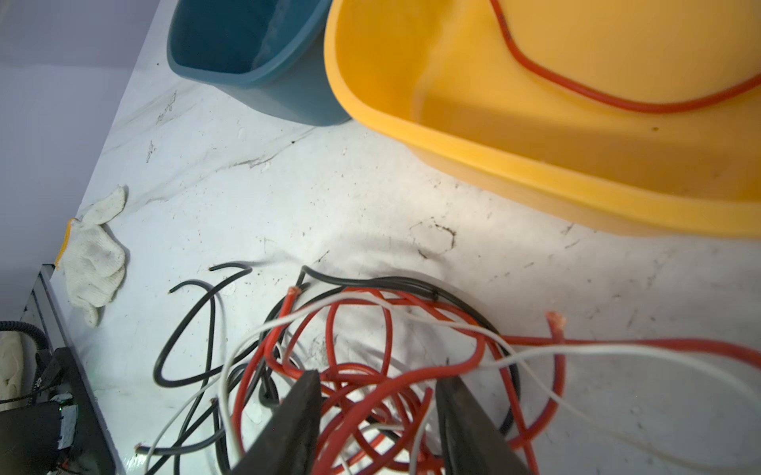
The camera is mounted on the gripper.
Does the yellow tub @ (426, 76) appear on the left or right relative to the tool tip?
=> Right, I think.
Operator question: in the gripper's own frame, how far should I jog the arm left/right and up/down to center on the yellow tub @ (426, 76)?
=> You'd move 3.1 centimetres to the right and 9.2 centimetres up.
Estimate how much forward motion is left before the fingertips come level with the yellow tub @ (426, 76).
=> Estimated 11.0 centimetres.
